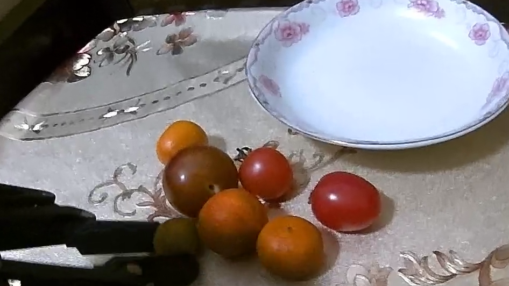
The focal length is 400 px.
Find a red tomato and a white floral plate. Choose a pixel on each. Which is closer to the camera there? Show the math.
Red tomato: at (346, 204), depth ~ 18.7 cm
White floral plate: at (364, 65), depth ~ 26.2 cm
Compare the depths: 18.7 < 26.2
Closer: red tomato
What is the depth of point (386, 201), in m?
0.205
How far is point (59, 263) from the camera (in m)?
0.237
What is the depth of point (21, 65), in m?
0.378
